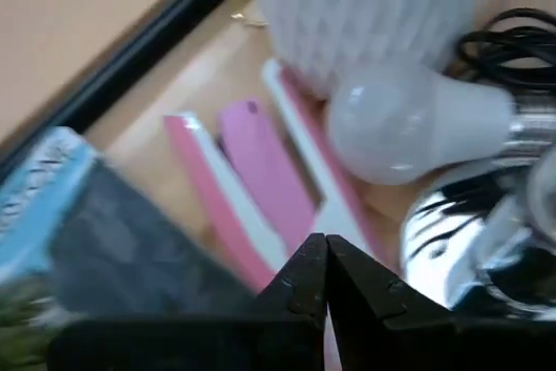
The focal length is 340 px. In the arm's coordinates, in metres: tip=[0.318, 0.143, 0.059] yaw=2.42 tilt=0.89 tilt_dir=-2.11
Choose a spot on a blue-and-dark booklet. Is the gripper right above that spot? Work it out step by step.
Blue-and-dark booklet: pixel (40, 210)
Where the gripper would land: (333, 292)
Offset right in the picture ≈ -0.186 m
Offset up in the picture ≈ 0.061 m
Picture right, in the arm's axes = (cos(yaw), sin(yaw)) = (cos(2.42), sin(2.42)) = (-0.751, 0.661)
Picture up, in the arm's axes = (-sin(yaw), cos(yaw)) = (-0.661, -0.751)
Move = offset right · picture right + offset up · picture up = -0.186 · (-0.751, 0.661) + 0.061 · (-0.661, -0.751) = (0.099, -0.169) m
Goal = tip + move = (0.318, 0.143) + (0.099, -0.169) = (0.417, -0.026) m
Length of the move = √(0.099² + (-0.169)²) = 0.196 m
Lined up (within 0.02 m)? 0.196 ≥ 0.02, so no
